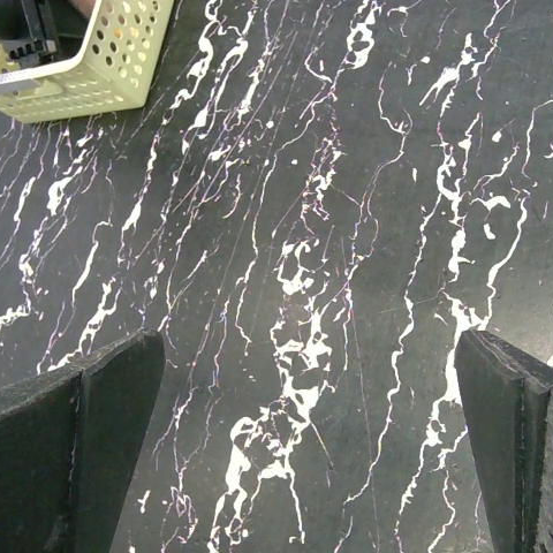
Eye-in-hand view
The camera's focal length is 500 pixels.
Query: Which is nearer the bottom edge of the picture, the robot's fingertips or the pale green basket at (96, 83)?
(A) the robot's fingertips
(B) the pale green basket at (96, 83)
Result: (A) the robot's fingertips
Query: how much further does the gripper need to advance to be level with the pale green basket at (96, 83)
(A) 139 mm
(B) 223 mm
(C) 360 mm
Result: (C) 360 mm
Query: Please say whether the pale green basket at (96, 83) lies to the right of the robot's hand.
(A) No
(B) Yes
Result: (A) No
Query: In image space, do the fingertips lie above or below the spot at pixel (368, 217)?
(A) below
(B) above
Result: (A) below
